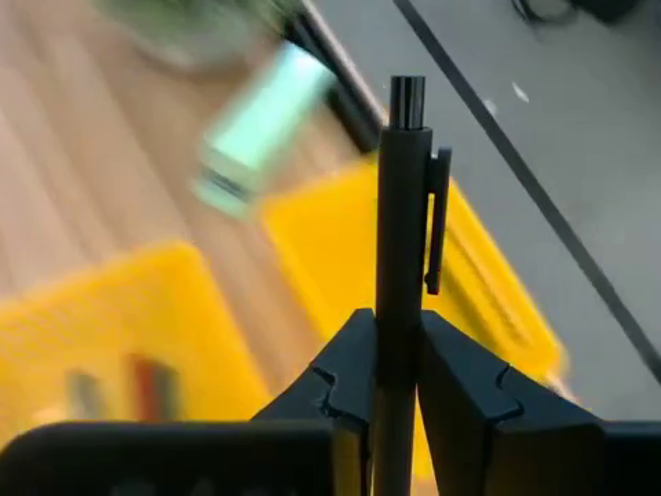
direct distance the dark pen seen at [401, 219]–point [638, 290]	168cm
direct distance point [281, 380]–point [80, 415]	10cm
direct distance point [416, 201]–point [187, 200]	22cm
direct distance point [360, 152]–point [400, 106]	24cm
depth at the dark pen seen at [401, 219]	9cm
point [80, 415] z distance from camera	23cm
